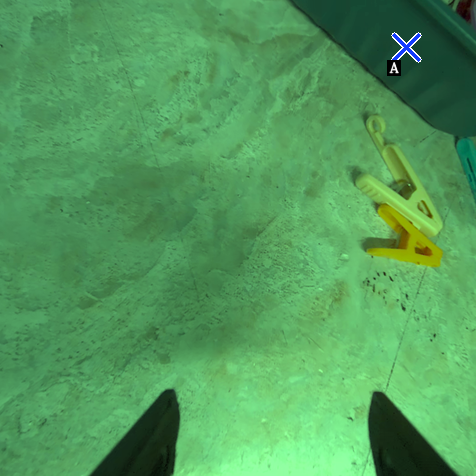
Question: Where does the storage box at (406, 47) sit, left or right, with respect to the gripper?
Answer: Easy: right.

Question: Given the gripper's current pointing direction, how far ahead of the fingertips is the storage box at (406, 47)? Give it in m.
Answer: 0.127m from the fingertips.

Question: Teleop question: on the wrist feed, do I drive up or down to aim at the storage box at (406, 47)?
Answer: Up in the wrist-cam view.

